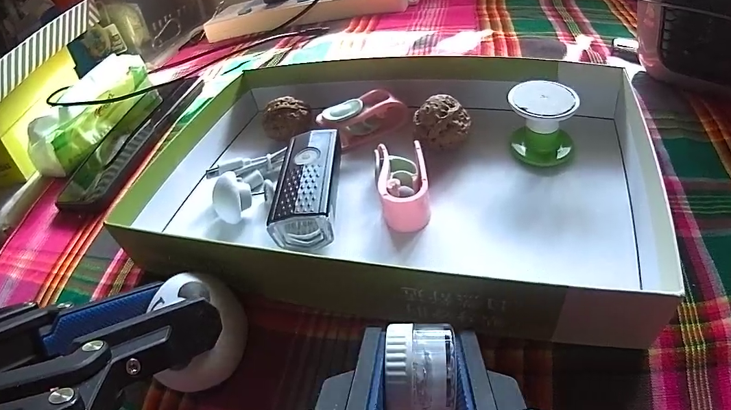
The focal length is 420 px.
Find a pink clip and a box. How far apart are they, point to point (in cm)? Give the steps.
Pink clip: pixel (400, 179), depth: about 18.9 cm
Box: pixel (568, 253), depth: about 16.3 cm
Offset across the image: about 7.6 cm
Depth offset = 18.9 - 16.3 = 2.6 cm
Straight-line distance = sqrt(offset across the image^2 + depth offset^2) = sqrt(7.6^2 + 2.6^2) = 8.0 cm
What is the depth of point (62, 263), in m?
0.208
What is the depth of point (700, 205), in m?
0.172
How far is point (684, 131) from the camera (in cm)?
20.9
